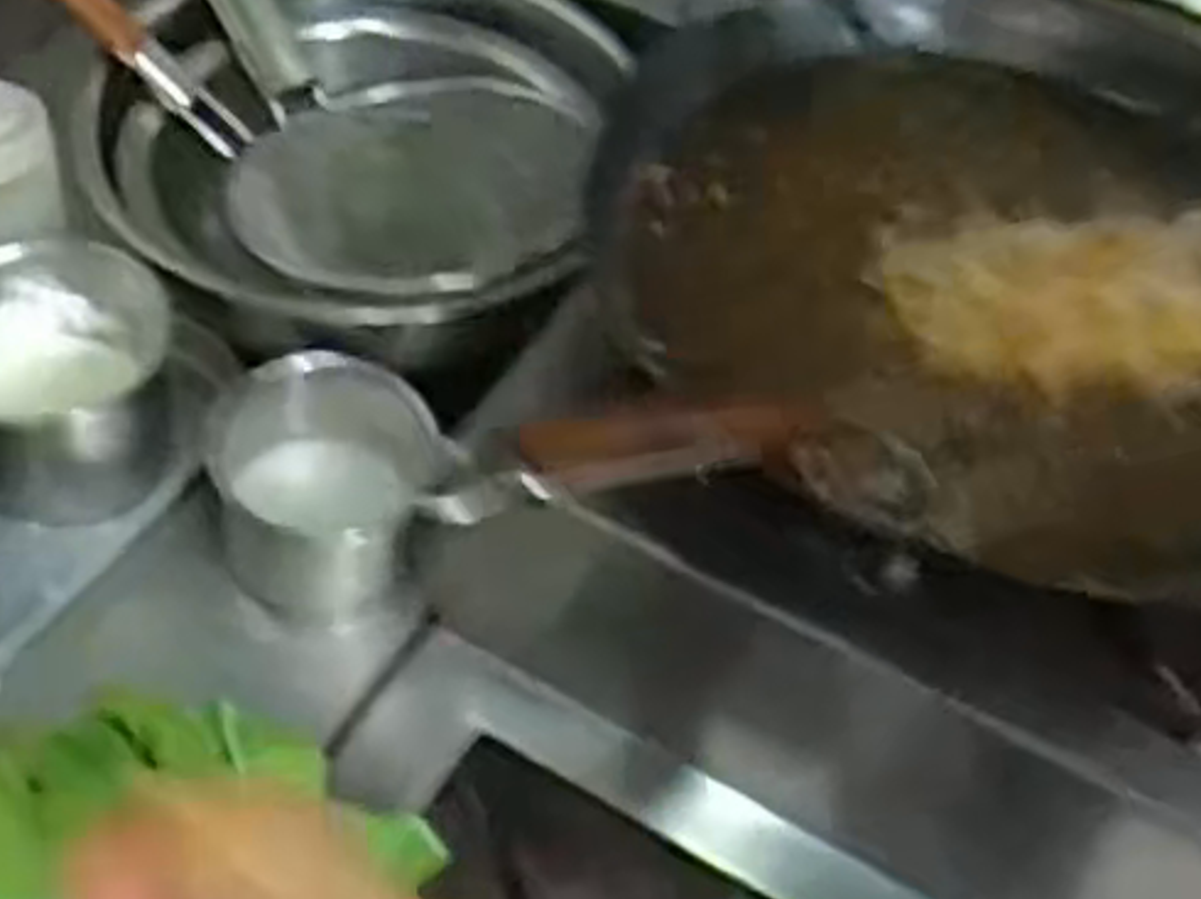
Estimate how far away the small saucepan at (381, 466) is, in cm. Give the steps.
Opposite edges: (263, 606), (782, 405)
Real size ≈ 29.1 cm
Apparent size = sqrt((782 - 263)^2 + (606 - 405)^2) = 557 px
Focal length ≈ 1700 px
Depth = focal length * real size / apparent size = 1700 * 29.1 / 557 = 88.8 cm
